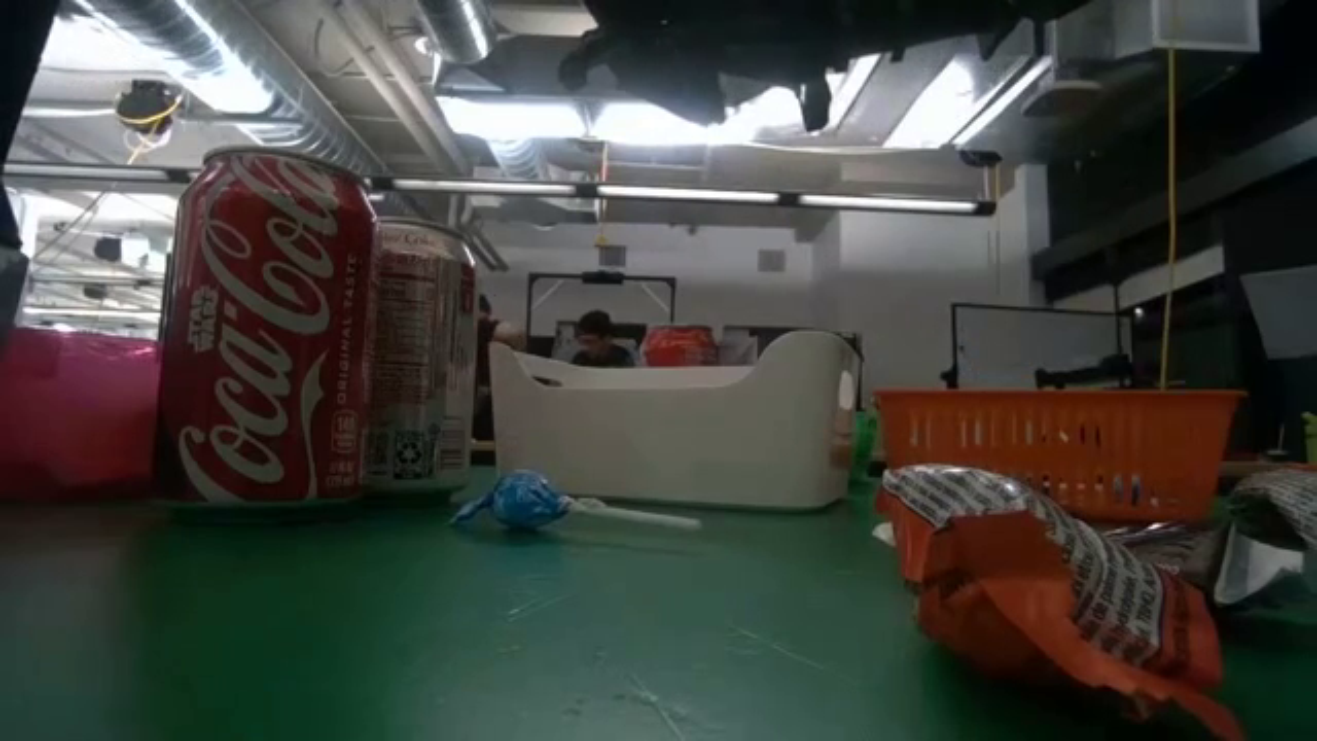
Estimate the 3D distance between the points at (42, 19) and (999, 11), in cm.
61.7
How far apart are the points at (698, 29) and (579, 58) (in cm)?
12.5
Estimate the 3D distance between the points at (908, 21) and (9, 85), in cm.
57.2
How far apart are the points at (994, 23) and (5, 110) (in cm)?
63.5
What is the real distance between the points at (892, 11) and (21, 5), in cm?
54.5
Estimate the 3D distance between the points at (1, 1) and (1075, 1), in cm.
68.3
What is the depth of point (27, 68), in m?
0.403
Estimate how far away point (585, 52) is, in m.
0.503
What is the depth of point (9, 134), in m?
0.402
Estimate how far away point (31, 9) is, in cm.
39.8
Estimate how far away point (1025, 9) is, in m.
0.493
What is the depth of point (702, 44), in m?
0.420
